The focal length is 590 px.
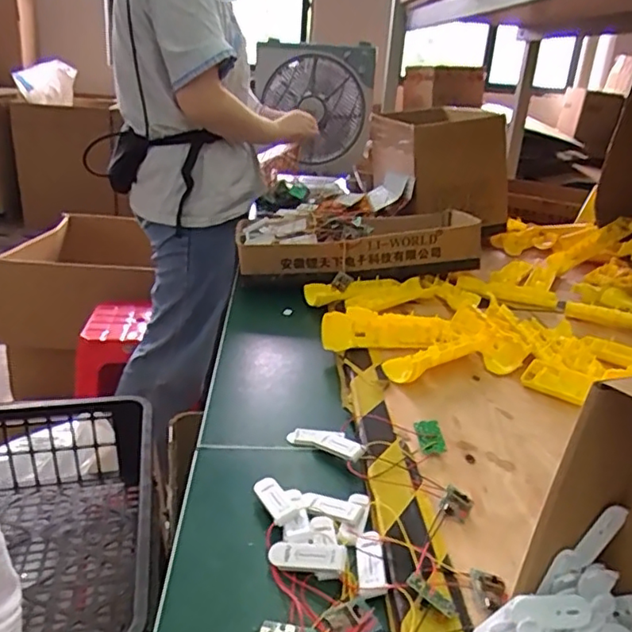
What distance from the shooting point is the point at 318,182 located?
184.7 centimetres

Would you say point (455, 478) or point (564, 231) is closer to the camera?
point (455, 478)

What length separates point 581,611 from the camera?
35.7cm

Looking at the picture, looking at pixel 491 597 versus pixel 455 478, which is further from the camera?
pixel 455 478

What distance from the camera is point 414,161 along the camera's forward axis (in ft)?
3.848

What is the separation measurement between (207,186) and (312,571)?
2.819ft

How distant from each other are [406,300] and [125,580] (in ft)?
1.817

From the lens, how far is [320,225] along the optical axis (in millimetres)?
1022

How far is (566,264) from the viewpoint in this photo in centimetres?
114.6

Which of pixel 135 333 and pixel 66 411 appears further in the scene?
pixel 135 333

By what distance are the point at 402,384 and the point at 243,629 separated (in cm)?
36.1

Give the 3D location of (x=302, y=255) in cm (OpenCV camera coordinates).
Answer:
(-2.1, -10.0, 96.4)

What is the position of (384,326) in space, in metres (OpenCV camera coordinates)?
(0.092, 0.014, 0.789)

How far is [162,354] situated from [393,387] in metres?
0.784

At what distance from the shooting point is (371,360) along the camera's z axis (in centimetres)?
76.7

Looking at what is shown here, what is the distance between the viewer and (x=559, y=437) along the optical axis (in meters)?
0.599

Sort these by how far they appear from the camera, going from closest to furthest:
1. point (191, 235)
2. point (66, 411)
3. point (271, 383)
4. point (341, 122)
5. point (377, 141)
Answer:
point (271, 383) → point (66, 411) → point (191, 235) → point (377, 141) → point (341, 122)

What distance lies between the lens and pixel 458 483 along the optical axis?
1.758ft

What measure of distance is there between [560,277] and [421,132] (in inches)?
15.14

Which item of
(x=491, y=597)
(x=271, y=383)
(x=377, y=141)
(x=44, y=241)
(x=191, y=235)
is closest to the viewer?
(x=491, y=597)

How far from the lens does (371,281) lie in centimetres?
96.4

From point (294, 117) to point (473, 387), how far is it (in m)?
0.758

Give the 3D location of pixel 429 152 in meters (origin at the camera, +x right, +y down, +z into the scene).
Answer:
(0.223, -0.324, 1.160)
